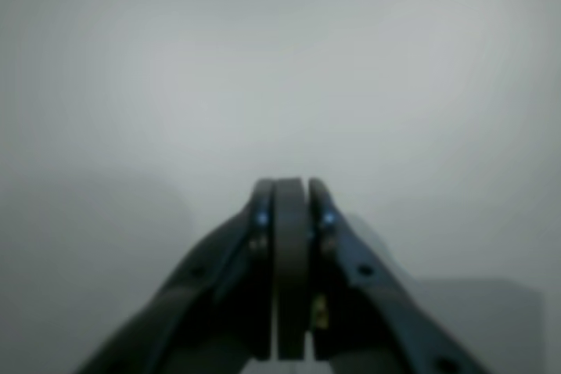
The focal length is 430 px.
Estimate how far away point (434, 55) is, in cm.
14.8
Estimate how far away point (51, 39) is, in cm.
15.3
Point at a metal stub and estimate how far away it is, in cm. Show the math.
Pixel: (290, 213)
Edge pixels: (291, 179), (291, 358)
Apparent span = 358 − 179 = 179 px
True span ≈ 4.6 cm
Distance from the camera = focal length × true span ÷ apparent span = 430 × 4.6 ÷ 179 = 11.1 cm
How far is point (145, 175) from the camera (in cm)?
15.6
